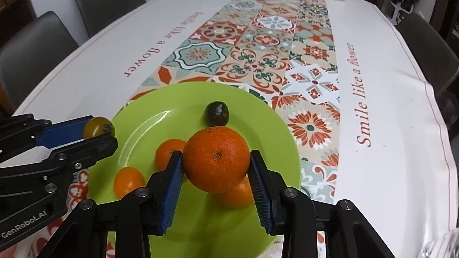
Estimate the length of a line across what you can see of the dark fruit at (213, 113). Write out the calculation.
Real size ≈ 2.5 cm
Endpoints: (205, 114), (228, 112)
Size in pixels = sqrt((228 - 205)^2 + (114 - 112)^2) = 23 px
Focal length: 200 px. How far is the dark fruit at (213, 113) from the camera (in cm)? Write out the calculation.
Depth = focal length * real size / size in pixels = 200 * 2.5 / 23 = 21.7 cm
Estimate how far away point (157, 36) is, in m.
0.39
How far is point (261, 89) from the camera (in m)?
0.27
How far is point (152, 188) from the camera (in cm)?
8.0
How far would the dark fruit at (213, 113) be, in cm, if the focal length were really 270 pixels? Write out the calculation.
Depth = focal length * real size / size in pixels = 270 * 2.5 / 23 = 29.3 cm
